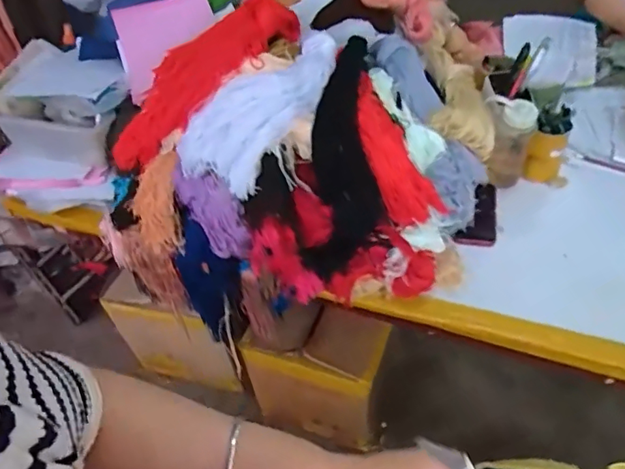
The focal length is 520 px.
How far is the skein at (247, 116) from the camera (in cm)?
95.1
